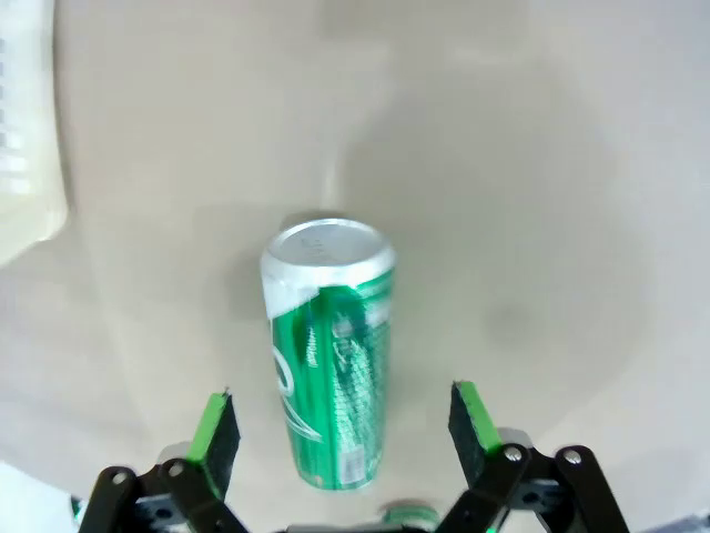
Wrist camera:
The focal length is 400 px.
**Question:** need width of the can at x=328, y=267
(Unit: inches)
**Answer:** 1.9 in

